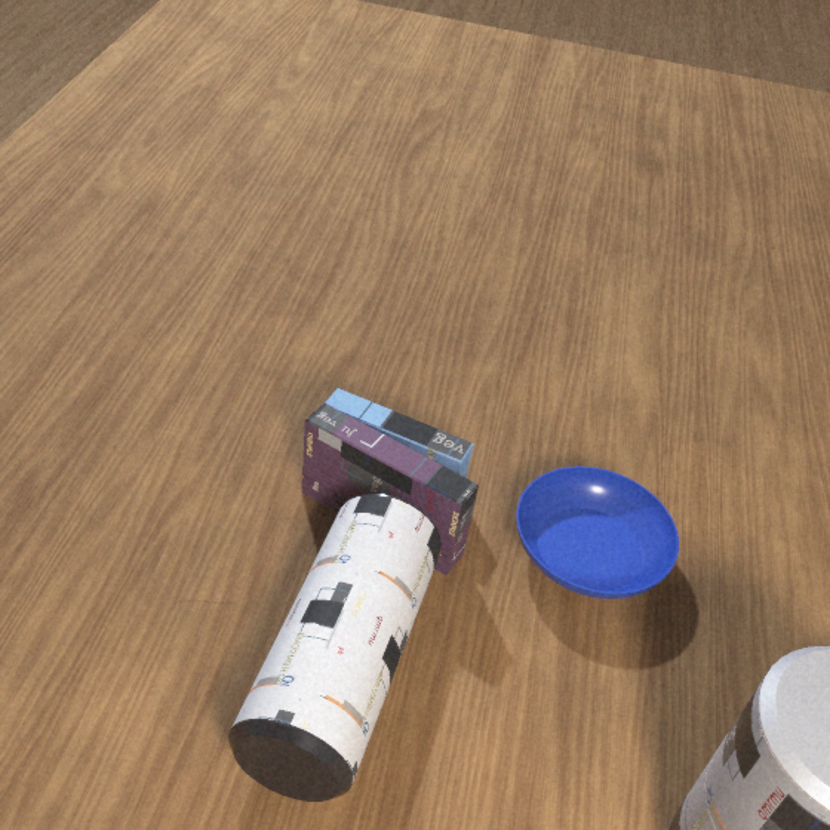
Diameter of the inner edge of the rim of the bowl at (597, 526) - 3 inches
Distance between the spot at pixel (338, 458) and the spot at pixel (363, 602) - 4 inches
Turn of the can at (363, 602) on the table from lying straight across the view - 73°
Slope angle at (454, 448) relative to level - 1°
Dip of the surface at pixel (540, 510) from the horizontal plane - 39°
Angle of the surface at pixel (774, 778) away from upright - 0°
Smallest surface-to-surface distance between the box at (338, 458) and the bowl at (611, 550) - 1 inch
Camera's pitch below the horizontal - 43°
